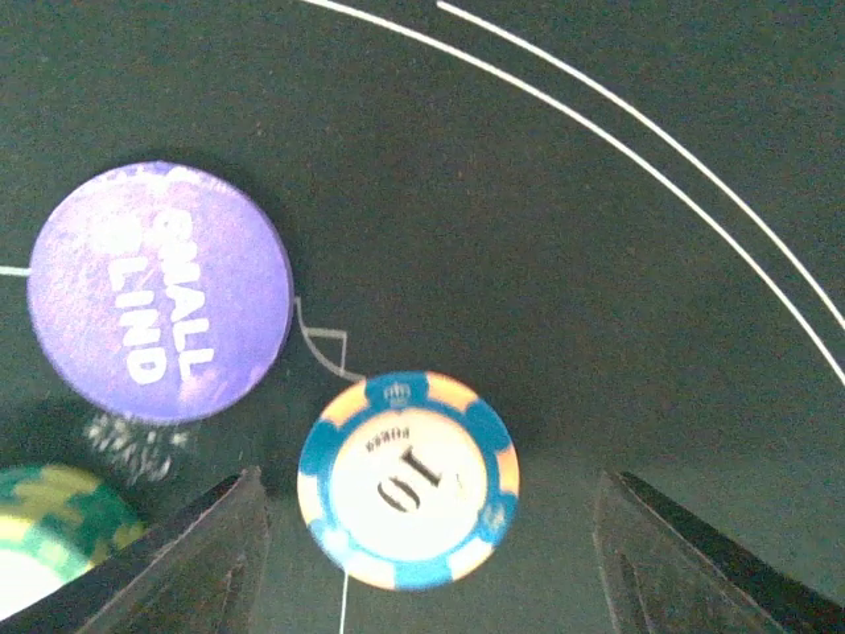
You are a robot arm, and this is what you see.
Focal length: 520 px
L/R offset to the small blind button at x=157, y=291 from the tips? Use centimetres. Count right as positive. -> -4.9
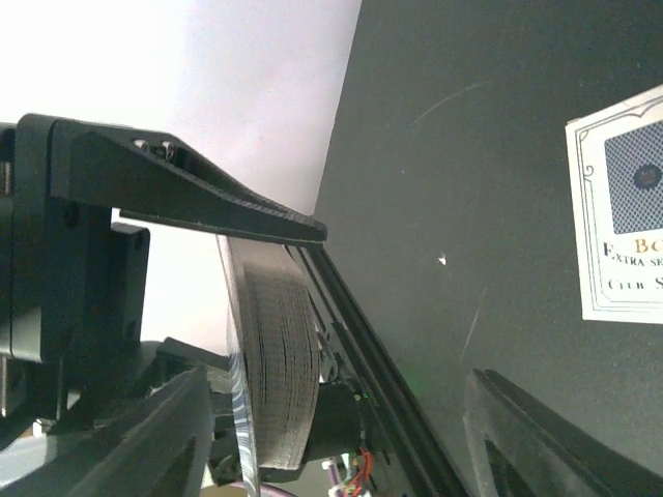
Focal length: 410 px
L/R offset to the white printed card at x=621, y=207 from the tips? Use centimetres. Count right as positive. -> 11.4
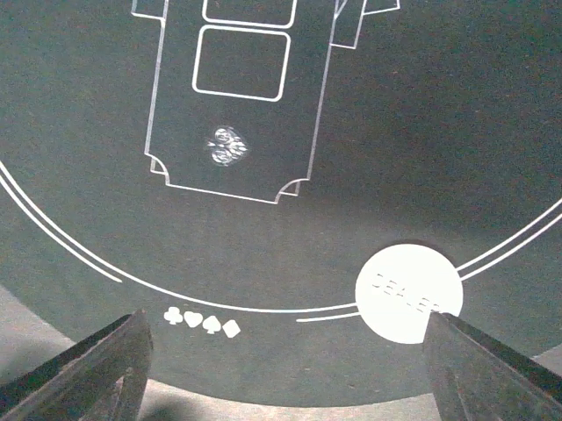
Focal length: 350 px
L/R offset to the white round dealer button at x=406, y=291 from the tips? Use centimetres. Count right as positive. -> 5.7
